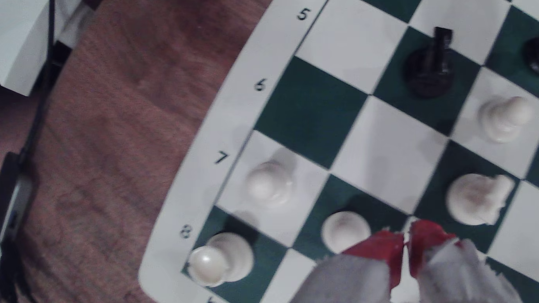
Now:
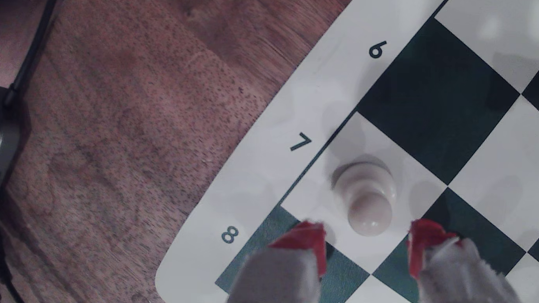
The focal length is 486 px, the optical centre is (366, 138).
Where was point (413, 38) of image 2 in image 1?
[285, 72]
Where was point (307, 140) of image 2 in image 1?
[225, 155]
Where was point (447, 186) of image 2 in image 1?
[328, 171]
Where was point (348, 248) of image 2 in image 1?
[268, 229]
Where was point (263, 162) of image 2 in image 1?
[199, 175]
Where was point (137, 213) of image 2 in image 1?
[122, 228]
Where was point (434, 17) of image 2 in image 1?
[295, 55]
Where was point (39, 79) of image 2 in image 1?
[43, 144]
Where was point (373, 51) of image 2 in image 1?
[257, 86]
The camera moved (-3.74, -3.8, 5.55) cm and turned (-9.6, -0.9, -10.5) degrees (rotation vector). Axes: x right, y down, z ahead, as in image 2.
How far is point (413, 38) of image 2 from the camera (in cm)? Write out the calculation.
Match in image 1: (285, 72)
Lens distortion: small
Without the rotation = (285, 72) rotated by (9.6, 0.9, 10.5) degrees = (311, -27)
Disparity in x = 311 − 413 = -102 px
Pixels from centre = 311 − 366 = -55 px
Depth = (focal length × move right − pixels from centre × move ahead) ÷ disparity = (486 × (-3.74) − (-55) × 5.55) ÷ (-102) = (-1817.64 − (-305.25)) ÷ (-102) = -1512.39 ÷ (-102) = 14.8 cm
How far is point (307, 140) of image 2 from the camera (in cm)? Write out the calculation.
Match in image 1: (225, 155)
Lens distortion: small
Without the rotation = (225, 155) rotated by (9.6, 0.9, 10.5) degrees = (238, 48)
Disparity in y = 48 − 140 = -92 px
Pixels from centre = 48 − 138 = -90 px
Depth = (focal length × move down − pixels from centre × move ahead) ÷ disparity = (486 × (-3.8) − (-90) × 5.55) ÷ (-92) = (-1846.8 − (-499.5)) ÷ (-92) = -1347.3 ÷ (-92) = 14.6 cm
